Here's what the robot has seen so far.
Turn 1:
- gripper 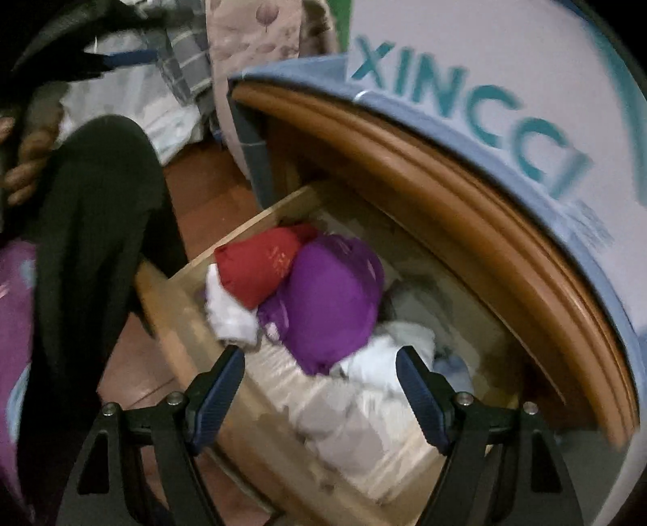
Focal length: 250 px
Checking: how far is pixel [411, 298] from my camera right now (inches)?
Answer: 11.2in
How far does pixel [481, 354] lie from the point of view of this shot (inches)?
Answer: 10.6in
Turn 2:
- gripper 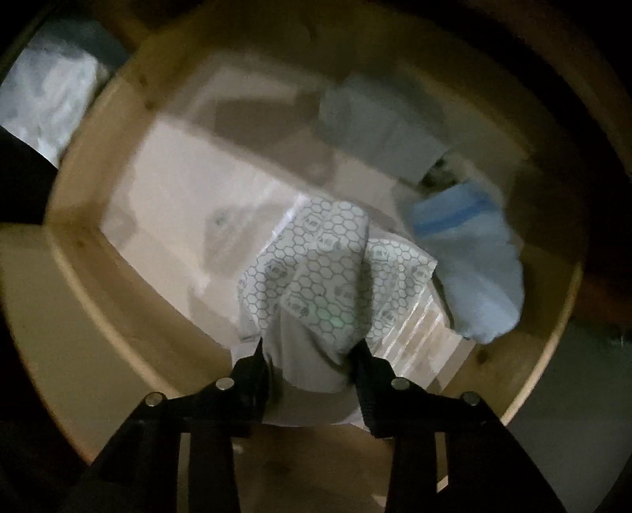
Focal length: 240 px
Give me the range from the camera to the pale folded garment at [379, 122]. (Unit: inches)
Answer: 5.8in
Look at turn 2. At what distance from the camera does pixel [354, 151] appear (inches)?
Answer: 5.9in
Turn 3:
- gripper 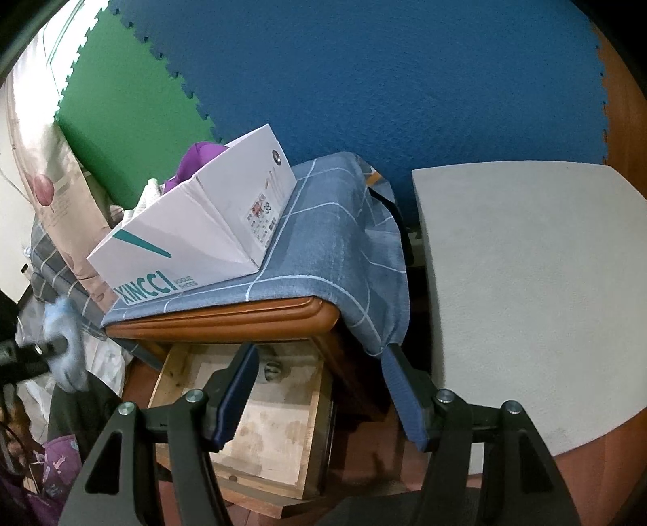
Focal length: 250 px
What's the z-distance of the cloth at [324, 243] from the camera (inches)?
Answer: 9.3in
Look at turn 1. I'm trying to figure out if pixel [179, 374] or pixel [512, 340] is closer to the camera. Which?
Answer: pixel [179, 374]
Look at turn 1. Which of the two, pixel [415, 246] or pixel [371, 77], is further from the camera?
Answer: pixel [415, 246]
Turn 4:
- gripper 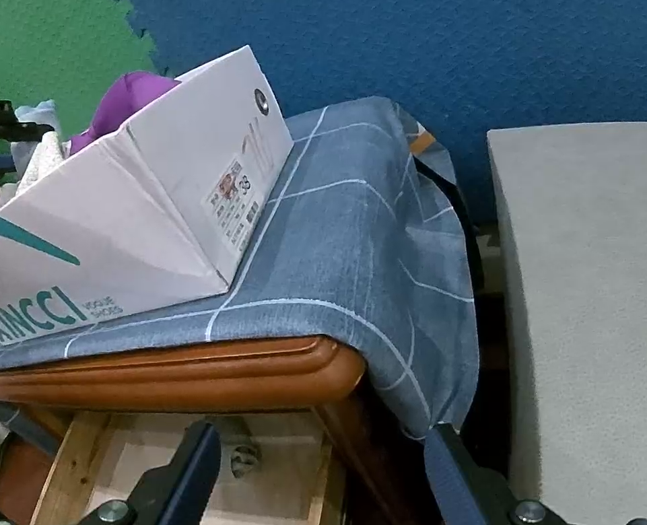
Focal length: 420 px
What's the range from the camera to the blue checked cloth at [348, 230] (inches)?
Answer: 9.7in
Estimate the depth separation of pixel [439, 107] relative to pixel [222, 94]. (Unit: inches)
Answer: 8.1in
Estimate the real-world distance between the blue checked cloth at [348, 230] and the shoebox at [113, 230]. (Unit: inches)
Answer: 5.4in
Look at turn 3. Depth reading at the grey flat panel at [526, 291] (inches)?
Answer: 5.8in
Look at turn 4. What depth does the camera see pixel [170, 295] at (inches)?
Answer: 9.3in
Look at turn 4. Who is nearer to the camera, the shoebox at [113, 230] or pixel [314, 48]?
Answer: the shoebox at [113, 230]
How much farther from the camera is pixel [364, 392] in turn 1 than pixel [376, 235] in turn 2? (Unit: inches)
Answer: 4.0in
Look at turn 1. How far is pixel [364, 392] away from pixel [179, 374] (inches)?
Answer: 7.1in
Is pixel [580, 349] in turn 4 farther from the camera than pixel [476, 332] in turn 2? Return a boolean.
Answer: true
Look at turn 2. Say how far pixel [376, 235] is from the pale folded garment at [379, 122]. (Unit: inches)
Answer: 3.5in
